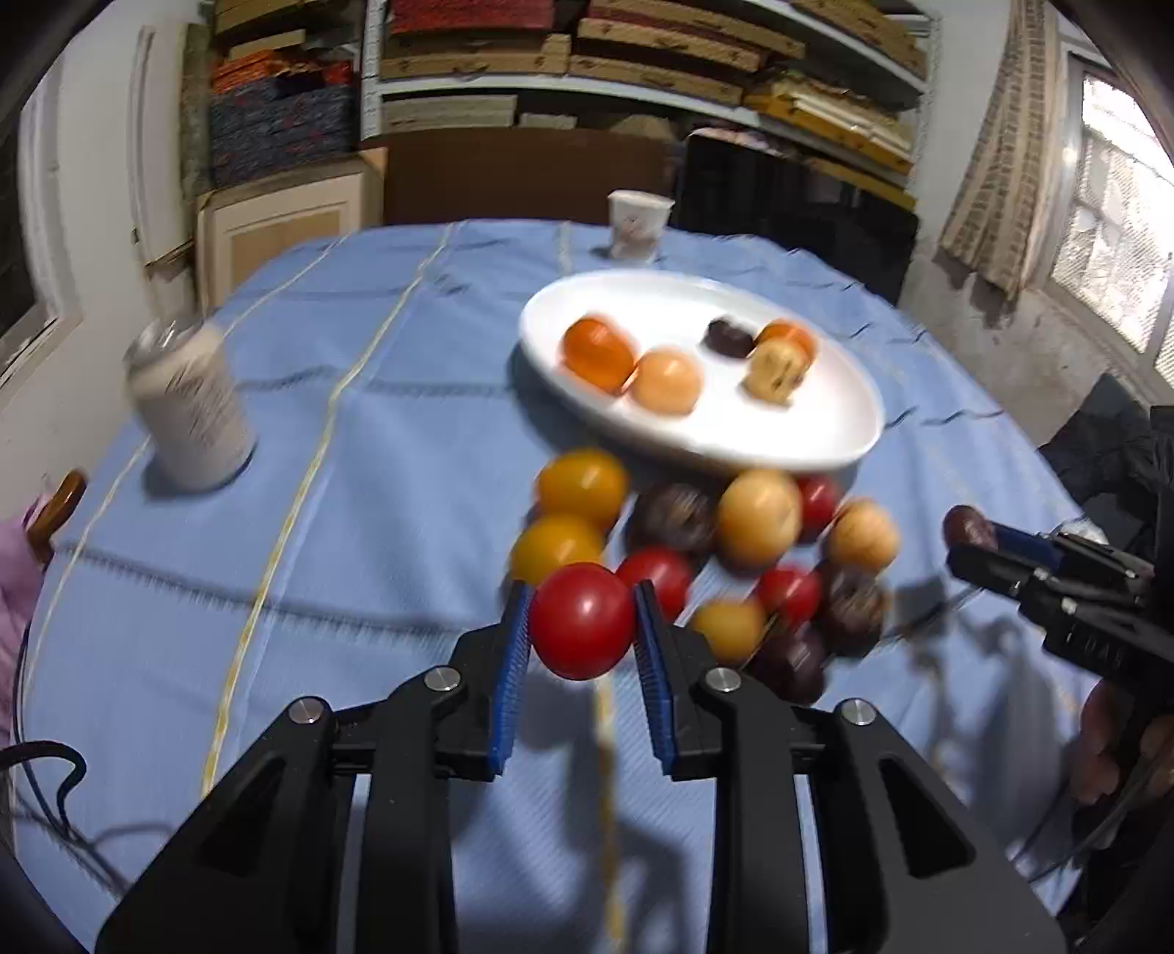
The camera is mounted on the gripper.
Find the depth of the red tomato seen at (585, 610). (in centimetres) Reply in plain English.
Its depth is about 10.4 cm.
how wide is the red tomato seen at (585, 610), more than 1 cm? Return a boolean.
True
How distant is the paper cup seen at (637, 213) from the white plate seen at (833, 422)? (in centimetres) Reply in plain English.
About 32.3 cm, straight-line.
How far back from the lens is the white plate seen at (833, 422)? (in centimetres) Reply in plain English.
Roughly 27.9 cm.
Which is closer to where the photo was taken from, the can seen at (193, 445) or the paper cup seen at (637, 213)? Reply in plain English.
The nearer one is the can.
